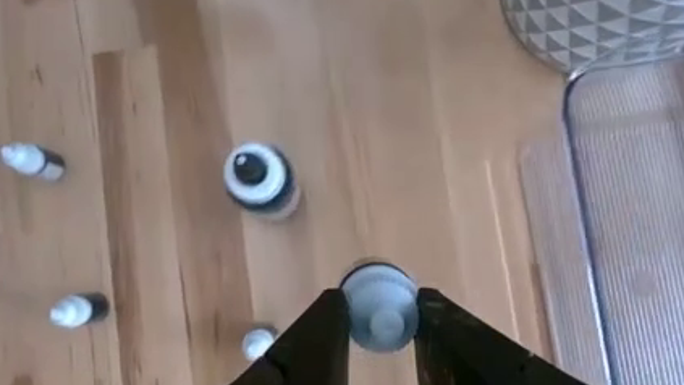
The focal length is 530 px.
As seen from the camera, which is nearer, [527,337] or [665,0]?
[665,0]

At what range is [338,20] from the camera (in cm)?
35.9

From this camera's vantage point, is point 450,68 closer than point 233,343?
No

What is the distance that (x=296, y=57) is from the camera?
13.95 inches

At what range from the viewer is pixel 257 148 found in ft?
0.818

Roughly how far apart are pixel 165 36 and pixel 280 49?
0.257 ft

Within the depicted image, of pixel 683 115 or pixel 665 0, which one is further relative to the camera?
pixel 683 115

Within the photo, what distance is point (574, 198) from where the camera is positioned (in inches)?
13.49

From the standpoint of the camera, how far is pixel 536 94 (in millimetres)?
352

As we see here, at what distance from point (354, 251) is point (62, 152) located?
204 mm

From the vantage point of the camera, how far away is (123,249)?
33.5 cm

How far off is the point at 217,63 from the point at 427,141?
0.489 feet

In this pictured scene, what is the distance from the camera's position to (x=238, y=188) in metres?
0.245

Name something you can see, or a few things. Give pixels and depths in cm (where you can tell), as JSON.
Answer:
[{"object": "clear bin", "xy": [650, 251]}, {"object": "small whitish bottle", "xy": [377, 304], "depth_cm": 10.0}]

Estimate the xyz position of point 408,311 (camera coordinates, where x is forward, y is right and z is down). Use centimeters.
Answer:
(10.2, 1.3, 2.3)

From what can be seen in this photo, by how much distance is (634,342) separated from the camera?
329 mm

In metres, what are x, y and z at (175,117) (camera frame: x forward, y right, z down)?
(0.348, -0.111, -0.049)

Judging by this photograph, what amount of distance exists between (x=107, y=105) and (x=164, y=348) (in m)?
0.164
